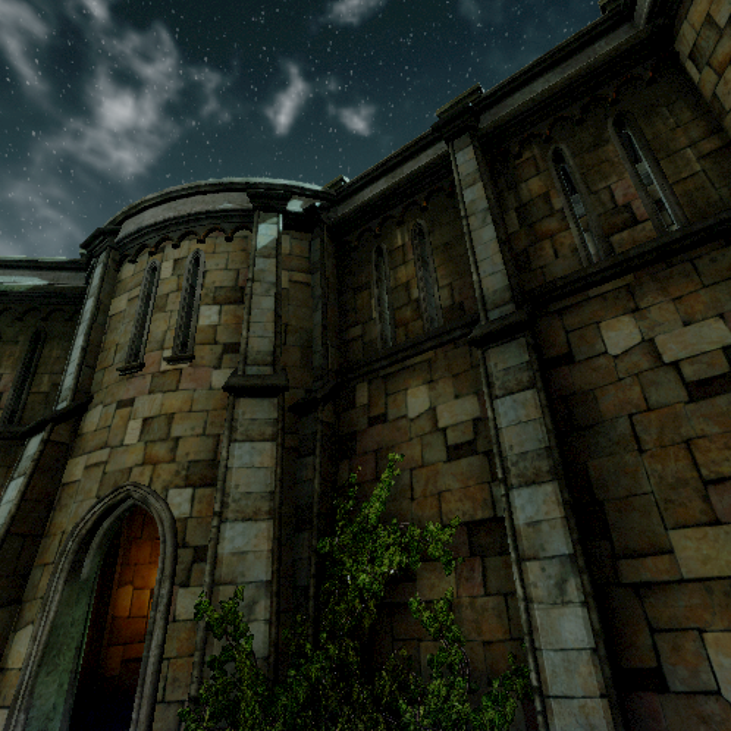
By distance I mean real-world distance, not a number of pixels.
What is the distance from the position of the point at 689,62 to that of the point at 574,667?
26.0 ft

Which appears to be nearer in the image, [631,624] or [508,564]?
[631,624]

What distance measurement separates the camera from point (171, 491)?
7.49 metres

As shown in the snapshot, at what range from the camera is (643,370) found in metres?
5.52

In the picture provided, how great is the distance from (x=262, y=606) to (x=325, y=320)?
4895 millimetres

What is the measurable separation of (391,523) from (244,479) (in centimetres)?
222

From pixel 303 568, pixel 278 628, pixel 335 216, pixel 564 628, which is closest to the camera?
pixel 564 628

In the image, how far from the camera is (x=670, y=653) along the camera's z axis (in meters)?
4.42

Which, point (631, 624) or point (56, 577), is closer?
point (631, 624)

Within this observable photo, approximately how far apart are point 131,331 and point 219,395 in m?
2.57

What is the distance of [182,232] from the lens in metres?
10.1

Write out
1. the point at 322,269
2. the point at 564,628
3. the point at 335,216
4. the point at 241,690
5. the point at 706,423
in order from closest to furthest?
the point at 564,628
the point at 706,423
the point at 241,690
the point at 322,269
the point at 335,216

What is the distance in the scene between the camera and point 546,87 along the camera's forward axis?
302 inches

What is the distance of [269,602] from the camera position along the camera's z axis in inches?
243

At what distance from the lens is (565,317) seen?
6.43 meters

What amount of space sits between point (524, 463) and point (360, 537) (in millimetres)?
2702

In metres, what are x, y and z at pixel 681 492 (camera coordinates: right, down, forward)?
(3.28, 1.30, 4.82)

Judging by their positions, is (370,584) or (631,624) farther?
(370,584)

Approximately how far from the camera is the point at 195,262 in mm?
9812

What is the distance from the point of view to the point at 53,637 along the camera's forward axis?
22.8 feet

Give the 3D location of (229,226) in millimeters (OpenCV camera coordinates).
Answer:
(-2870, -2974, 9942)

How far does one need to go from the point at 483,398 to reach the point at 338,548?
10.1ft

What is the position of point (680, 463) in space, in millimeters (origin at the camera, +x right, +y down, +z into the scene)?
(3350, 1024, 4933)
